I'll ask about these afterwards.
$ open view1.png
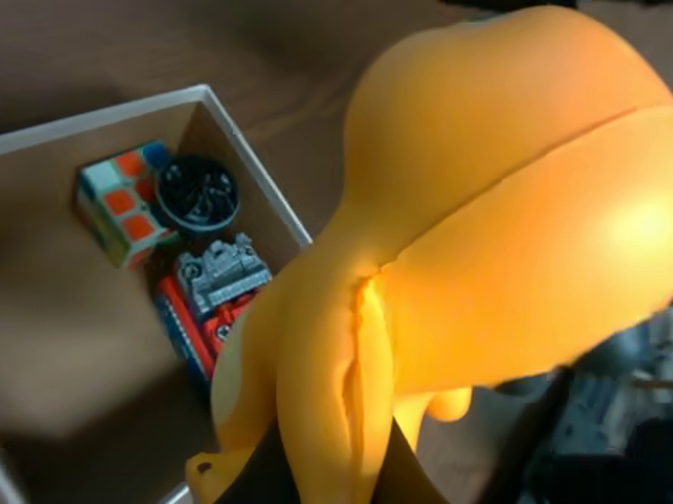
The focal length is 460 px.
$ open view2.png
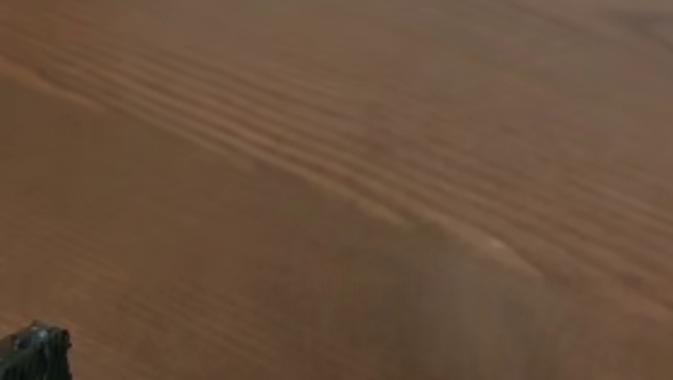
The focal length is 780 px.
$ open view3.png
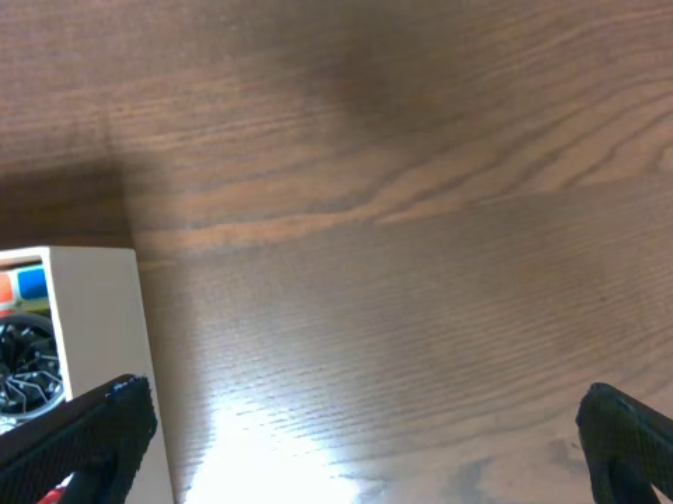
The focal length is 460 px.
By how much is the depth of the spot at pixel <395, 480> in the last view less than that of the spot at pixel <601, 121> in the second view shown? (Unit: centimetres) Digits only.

9.6

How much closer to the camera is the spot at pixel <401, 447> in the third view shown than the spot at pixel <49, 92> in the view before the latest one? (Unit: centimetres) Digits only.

7.6

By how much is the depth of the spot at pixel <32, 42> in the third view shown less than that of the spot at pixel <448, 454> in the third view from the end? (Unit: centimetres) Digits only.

9.0

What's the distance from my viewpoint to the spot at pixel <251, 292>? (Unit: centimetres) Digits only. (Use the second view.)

31.7

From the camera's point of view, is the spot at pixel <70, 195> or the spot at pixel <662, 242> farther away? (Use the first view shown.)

spot at pixel <70, 195>

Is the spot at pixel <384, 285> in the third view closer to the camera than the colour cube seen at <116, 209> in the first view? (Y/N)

N.

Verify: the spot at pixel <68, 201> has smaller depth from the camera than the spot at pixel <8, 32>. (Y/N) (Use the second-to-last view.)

Y.

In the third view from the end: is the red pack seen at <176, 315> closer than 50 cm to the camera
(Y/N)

Y.

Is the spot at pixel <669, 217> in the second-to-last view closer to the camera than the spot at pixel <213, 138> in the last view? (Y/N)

N.

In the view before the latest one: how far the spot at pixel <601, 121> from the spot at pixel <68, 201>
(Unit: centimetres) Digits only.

26.8

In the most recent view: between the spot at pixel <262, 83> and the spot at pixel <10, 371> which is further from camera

spot at pixel <262, 83>

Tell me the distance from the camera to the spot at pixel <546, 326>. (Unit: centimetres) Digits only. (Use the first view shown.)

7.4

